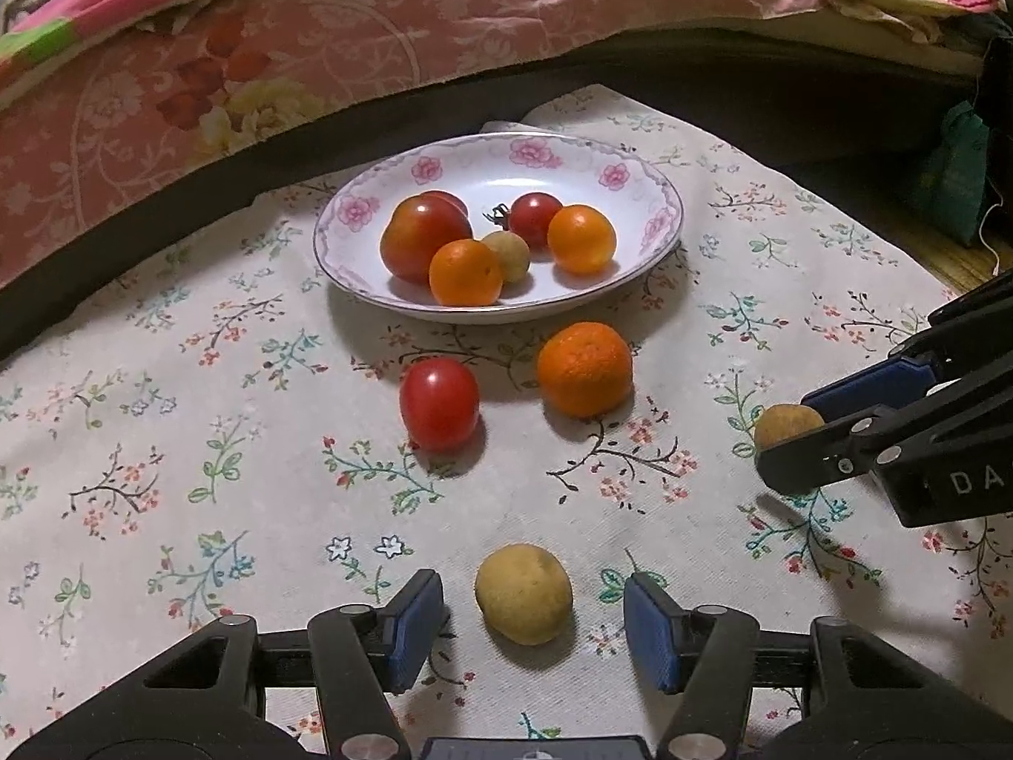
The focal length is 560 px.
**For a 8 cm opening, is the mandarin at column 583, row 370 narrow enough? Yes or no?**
yes

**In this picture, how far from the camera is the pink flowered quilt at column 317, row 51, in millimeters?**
Somewhere near 275 mm.

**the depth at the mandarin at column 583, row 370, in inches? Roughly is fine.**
It's about 8 in away.

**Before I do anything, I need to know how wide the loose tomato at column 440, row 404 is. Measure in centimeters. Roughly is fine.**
Something like 3 cm.

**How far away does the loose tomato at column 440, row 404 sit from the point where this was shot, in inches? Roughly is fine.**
It's about 8 in away.

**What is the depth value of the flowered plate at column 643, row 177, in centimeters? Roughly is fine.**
I'd estimate 27 cm.

